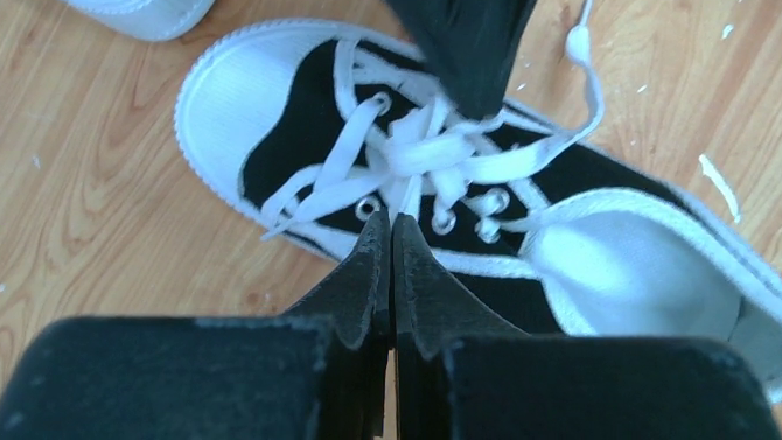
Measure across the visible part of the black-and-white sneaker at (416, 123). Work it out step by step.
Actual size ≈ 20.7 cm
Endpoints: (212, 47), (751, 248)
Size in the image = √((751 - 212)² + (248 - 47)²) = 575 px
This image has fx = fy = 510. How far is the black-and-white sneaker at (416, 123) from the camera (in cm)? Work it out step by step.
Distance = focal length × actual size / size in the image = 510 × 20.7 / 575 = 18.4 cm
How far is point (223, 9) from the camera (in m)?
0.246
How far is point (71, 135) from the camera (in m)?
0.249
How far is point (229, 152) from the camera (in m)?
0.200
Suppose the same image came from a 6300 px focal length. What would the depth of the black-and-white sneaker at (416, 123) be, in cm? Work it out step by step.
Distance = focal length × actual size / size in the image = 6300 × 20.7 / 575 = 226.8 cm
